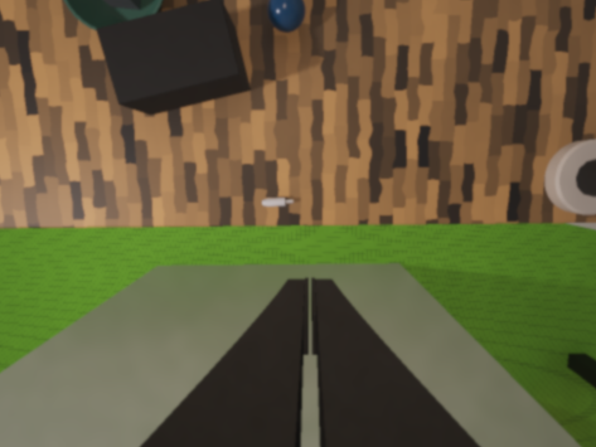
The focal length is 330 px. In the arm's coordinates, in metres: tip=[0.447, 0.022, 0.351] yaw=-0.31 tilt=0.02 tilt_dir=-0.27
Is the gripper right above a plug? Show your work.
Plug: pixel (276, 202)
Spot straight below the gripper: (305, 208)
Offset right in the image: about -0.035 m
Offset up in the image: about 0.009 m
Image right, in the arm's axes = (cos(yaw), sin(yaw)) = (cos(-0.31), sin(-0.31)) = (0.952, -0.305)
Image up, in the arm's axes = (-sin(yaw), cos(yaw)) = (0.305, 0.952)
Move = offset right * image right + offset up * image up = -0.035 * (0.952, -0.305) + 0.009 * (0.305, 0.952) = (-0.031, 0.019) m
New position = tip + move = (0.447, 0.022) + (-0.031, 0.019) = (0.416, 0.041) m
Length of the move = sqrt((-0.031)^2 + 0.019^2) = 0.036 m
Lined up (within 0.02 m)? 0.036 >= 0.02, so no
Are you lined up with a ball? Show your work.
Ball: pixel (286, 9)
Spot straight below the gripper: (305, 208)
Offset right in the image: about -0.019 m
Offset up in the image: about 0.217 m
Image right, in the arm's axes = (cos(yaw), sin(yaw)) = (cos(-0.31), sin(-0.31)) = (0.952, -0.305)
Image up, in the arm's axes = (-sin(yaw), cos(yaw)) = (0.305, 0.952)
Move = offset right * image right + offset up * image up = -0.019 * (0.952, -0.305) + 0.217 * (0.305, 0.952) = (0.048, 0.212) m
New position = tip + move = (0.447, 0.022) + (0.048, 0.212) = (0.495, 0.234) m
Length of the move = sqrt(0.048^2 + 0.212^2) = 0.217 m
Lined up (within 0.02 m)? 0.217 >= 0.02, so no
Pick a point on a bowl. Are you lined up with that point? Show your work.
Bowl: pixel (98, 8)
Spot straight below the gripper: (305, 208)
Offset right in the image: about -0.236 m
Offset up in the image: about 0.234 m
Image right, in the arm's axes = (cos(yaw), sin(yaw)) = (cos(-0.31), sin(-0.31)) = (0.952, -0.305)
Image up, in the arm's axes = (-sin(yaw), cos(yaw)) = (0.305, 0.952)
Move = offset right * image right + offset up * image up = -0.236 * (0.952, -0.305) + 0.234 * (0.305, 0.952) = (-0.153, 0.295) m
New position = tip + move = (0.447, 0.022) + (-0.153, 0.295) = (0.294, 0.317) m
Length of the move = sqrt((-0.153)^2 + 0.295^2) = 0.332 m
Lined up (within 0.02 m)? 0.332 >= 0.02, so no
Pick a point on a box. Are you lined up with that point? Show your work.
Box: pixel (174, 58)
Spot straight below the gripper: (305, 208)
Offset right in the image: about -0.128 m
Offset up in the image: about 0.158 m
Image right, in the arm's axes = (cos(yaw), sin(yaw)) = (cos(-0.31), sin(-0.31)) = (0.952, -0.305)
Image up, in the arm's axes = (-sin(yaw), cos(yaw)) = (0.305, 0.952)
Move = offset right * image right + offset up * image up = -0.128 * (0.952, -0.305) + 0.158 * (0.305, 0.952) = (-0.074, 0.189) m
New position = tip + move = (0.447, 0.022) + (-0.074, 0.189) = (0.373, 0.211) m
Length of the move = sqrt((-0.074)^2 + 0.189^2) = 0.203 m
Lined up (within 0.02 m)? 0.203 >= 0.02, so no
